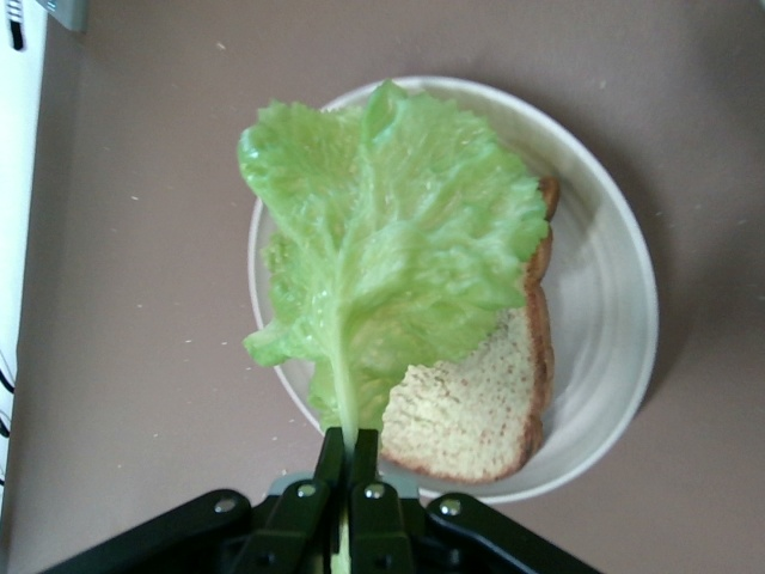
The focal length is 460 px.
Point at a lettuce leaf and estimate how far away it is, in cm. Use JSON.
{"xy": [408, 215], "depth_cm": 14.7}
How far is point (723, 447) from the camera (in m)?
0.189
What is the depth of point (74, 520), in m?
0.590
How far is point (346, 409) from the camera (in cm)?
14.3
